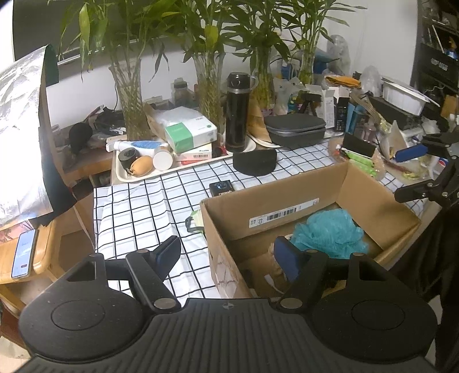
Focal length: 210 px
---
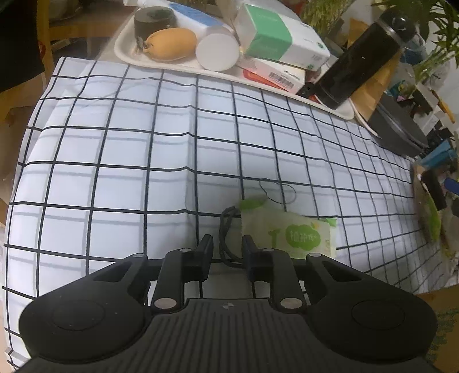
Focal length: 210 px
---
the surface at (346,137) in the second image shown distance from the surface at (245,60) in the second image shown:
21.3 cm.
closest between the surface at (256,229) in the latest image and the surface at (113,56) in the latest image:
The surface at (256,229) in the latest image.
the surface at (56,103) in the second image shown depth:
16.0 cm.
